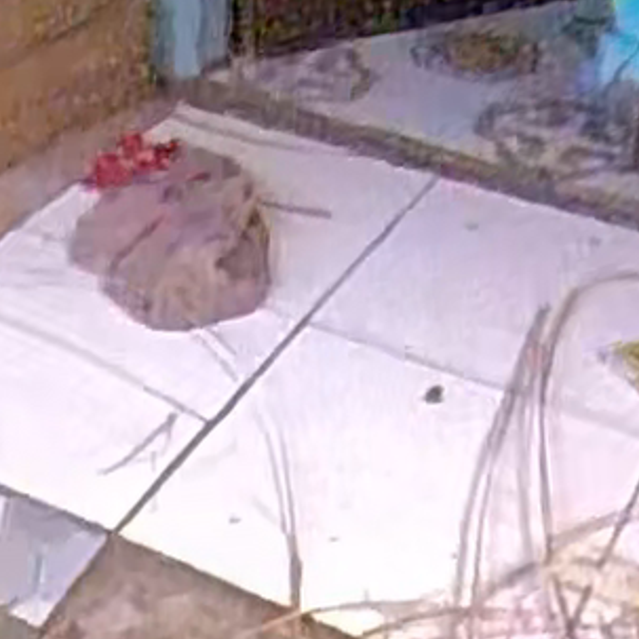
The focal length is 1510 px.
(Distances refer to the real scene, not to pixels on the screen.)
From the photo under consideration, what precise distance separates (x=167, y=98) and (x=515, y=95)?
51.0 cm

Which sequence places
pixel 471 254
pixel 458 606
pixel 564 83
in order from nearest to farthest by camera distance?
pixel 458 606
pixel 471 254
pixel 564 83

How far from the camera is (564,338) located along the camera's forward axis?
5.436ft

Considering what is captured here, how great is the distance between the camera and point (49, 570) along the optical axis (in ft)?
4.535

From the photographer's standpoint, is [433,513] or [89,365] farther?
[89,365]

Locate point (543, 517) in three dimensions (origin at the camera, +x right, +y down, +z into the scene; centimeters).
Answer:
(20.4, 18.2, 143.1)

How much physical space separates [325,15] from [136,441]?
2.789 feet

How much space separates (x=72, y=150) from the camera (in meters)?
2.003

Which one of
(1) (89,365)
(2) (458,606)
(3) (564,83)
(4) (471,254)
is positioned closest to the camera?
(2) (458,606)

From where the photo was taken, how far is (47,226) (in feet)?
5.865

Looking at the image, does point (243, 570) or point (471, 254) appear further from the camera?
point (471, 254)

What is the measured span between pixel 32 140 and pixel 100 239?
0.866ft

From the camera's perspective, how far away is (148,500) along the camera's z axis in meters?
1.424

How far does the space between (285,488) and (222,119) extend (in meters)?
0.699

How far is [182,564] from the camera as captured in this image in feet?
4.543

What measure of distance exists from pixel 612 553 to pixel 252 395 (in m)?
0.379

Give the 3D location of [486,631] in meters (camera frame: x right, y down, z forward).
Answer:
(0.138, 0.262, 1.306)

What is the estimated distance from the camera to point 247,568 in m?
1.374

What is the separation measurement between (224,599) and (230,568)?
0.032 metres

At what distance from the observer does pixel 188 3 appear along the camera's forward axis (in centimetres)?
197.2

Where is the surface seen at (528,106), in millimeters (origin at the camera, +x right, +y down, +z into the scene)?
(299, -307, 2195)

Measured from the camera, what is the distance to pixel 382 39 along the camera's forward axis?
2179mm
